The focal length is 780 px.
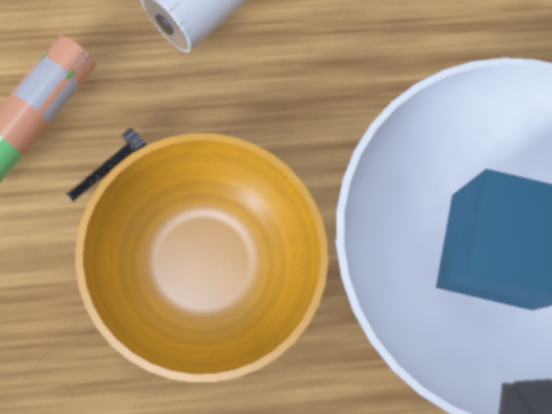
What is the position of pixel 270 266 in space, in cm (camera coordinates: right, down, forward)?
(-0.2, 2.6, 34.0)

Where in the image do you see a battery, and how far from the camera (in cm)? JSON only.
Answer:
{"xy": [28, 110], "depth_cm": 33.1}

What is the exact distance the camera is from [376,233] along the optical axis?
1.121ft

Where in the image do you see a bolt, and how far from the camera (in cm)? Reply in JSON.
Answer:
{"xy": [108, 163], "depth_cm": 34.0}

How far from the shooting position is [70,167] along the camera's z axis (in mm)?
348

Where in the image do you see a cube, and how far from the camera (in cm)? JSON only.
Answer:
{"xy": [515, 241], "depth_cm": 30.9}

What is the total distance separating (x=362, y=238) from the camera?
335mm

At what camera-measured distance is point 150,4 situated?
34.6 cm

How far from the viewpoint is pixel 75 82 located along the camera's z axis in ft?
1.123

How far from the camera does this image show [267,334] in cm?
32.2

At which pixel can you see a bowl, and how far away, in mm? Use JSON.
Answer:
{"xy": [201, 258], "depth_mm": 340}

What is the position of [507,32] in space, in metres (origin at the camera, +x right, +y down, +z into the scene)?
(0.111, -0.084, 0.383)

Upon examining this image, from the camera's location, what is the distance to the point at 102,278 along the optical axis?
0.320m

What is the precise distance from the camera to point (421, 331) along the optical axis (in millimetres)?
337

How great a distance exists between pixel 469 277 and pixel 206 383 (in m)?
0.119
